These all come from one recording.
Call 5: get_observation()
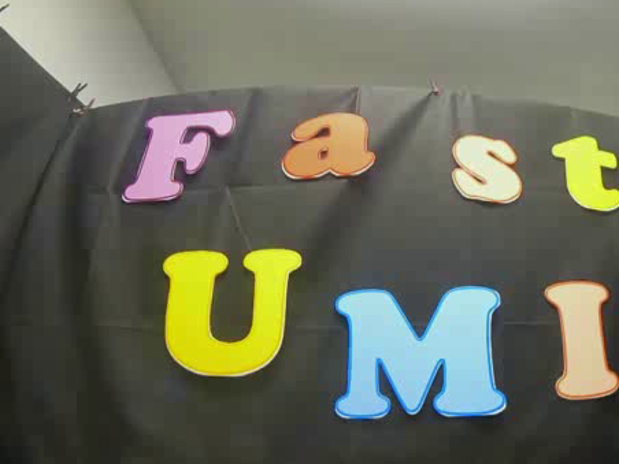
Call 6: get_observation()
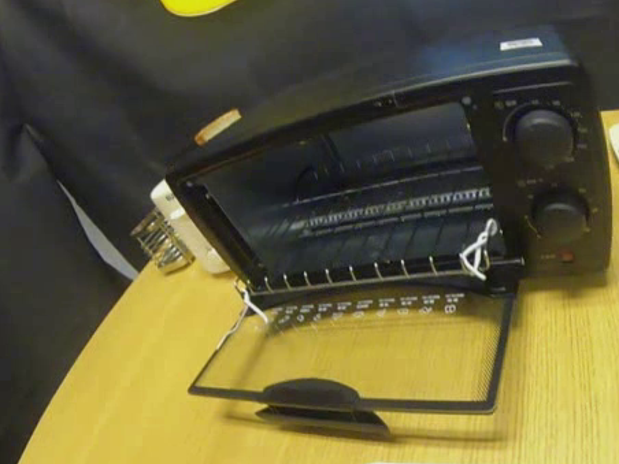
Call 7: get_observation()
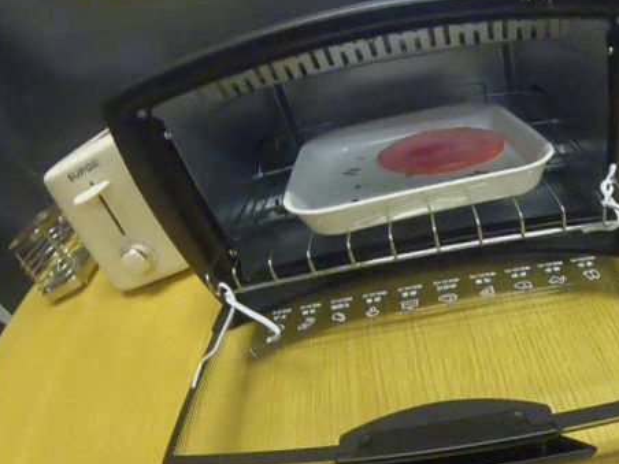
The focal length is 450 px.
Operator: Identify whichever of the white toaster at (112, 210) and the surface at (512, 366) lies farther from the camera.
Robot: Looks like the white toaster at (112, 210).
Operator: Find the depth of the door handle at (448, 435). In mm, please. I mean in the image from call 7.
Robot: Depth: 138 mm.
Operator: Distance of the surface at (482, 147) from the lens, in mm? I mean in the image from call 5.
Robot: About 1124 mm.
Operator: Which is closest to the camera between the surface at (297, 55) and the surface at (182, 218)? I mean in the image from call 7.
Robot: It's the surface at (297, 55).
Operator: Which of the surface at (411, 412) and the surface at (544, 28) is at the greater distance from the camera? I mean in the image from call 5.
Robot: The surface at (544, 28), it's more distant.
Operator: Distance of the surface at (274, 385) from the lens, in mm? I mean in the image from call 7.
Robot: 248 mm or so.
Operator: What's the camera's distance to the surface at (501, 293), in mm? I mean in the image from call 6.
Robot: Roughly 291 mm.
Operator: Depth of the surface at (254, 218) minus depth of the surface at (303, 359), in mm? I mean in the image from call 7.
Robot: Roughly 58 mm farther from the camera.
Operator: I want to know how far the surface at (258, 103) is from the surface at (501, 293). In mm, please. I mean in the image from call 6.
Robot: Looks like 656 mm.
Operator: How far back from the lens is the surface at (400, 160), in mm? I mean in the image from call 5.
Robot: Estimated at 1113 mm.
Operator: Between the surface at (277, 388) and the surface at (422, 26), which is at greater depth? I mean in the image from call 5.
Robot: I'd go with the surface at (422, 26).
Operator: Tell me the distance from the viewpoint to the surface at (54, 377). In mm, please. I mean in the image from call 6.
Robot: Roughly 762 mm from the viewpoint.
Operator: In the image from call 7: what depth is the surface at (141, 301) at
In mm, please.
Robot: Estimated at 400 mm.
